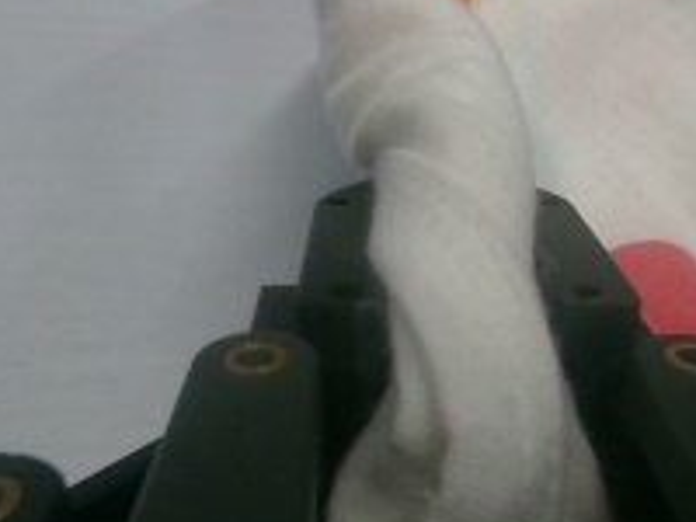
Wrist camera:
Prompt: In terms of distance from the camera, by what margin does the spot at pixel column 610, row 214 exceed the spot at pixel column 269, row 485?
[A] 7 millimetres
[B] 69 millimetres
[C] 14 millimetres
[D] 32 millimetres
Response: B

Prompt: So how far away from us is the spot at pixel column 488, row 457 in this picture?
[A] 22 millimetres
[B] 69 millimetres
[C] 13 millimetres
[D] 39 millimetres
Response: B

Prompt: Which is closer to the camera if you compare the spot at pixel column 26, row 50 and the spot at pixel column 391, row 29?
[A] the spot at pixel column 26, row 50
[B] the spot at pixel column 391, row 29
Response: B

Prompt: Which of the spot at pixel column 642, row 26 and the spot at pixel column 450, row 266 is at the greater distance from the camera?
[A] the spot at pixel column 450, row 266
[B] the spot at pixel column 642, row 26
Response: B

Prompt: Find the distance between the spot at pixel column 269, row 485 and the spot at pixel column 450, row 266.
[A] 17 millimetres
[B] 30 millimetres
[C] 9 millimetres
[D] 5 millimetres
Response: B

